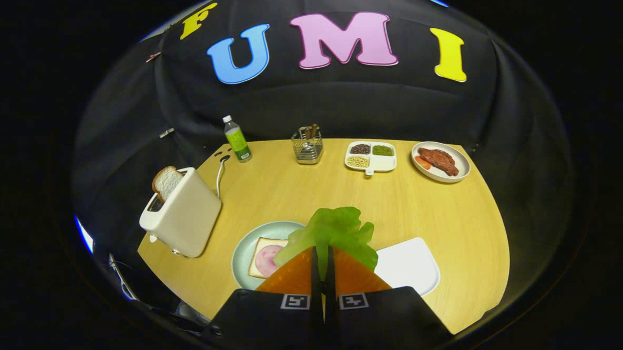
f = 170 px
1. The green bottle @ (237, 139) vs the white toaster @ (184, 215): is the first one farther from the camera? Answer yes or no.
Yes
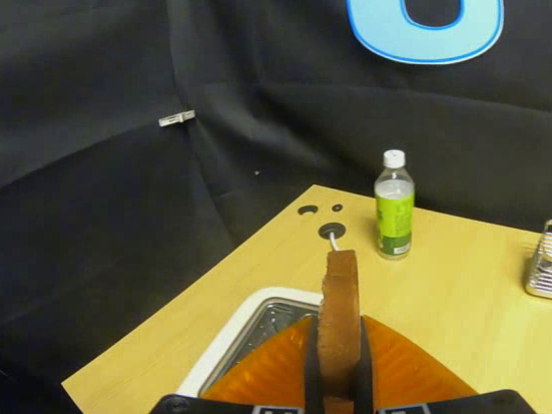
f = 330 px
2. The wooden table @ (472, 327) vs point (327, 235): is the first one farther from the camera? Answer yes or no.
No
